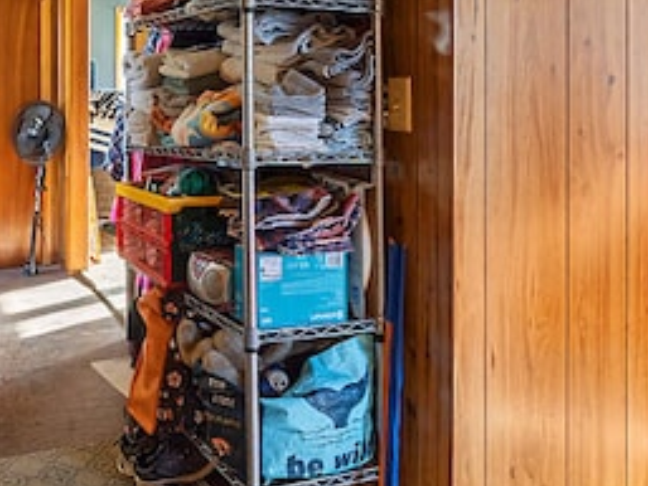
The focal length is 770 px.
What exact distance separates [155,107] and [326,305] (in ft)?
2.42

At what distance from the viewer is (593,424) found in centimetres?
218

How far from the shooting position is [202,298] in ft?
6.52

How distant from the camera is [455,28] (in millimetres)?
1793

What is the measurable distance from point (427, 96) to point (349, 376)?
0.68 m

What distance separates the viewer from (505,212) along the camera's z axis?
76.7 inches

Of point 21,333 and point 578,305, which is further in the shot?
point 21,333

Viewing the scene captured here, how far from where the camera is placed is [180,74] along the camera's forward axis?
1994 mm

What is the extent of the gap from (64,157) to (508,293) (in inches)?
155

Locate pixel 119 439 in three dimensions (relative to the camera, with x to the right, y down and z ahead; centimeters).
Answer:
(-74, 70, 282)

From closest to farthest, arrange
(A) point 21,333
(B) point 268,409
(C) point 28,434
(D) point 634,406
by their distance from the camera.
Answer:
(B) point 268,409 → (D) point 634,406 → (C) point 28,434 → (A) point 21,333

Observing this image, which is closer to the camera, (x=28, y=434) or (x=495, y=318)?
(x=495, y=318)

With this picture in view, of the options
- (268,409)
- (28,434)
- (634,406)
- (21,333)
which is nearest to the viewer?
(268,409)

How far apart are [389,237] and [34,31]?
4.04m

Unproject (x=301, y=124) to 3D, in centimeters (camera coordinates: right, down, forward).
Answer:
(-6, -28, 180)

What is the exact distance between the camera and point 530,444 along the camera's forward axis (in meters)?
2.07

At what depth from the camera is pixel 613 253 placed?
215cm

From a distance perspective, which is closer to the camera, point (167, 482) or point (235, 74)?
point (235, 74)

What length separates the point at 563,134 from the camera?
2024mm

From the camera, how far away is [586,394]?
216cm

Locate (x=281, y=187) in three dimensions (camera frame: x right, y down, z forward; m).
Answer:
(-0.11, -0.14, 1.92)

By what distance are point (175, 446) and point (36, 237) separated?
10.7 feet

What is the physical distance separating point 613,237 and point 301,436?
3.06 feet
